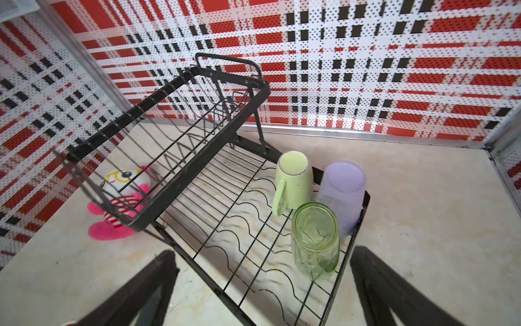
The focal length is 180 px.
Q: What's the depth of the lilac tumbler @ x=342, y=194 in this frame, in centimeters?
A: 27.3
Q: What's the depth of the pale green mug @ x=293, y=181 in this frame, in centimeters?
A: 34.0
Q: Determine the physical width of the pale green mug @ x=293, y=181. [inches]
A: 3.0
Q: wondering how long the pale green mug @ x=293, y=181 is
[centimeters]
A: 11.9
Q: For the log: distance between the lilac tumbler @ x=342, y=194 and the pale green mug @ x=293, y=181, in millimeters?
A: 92
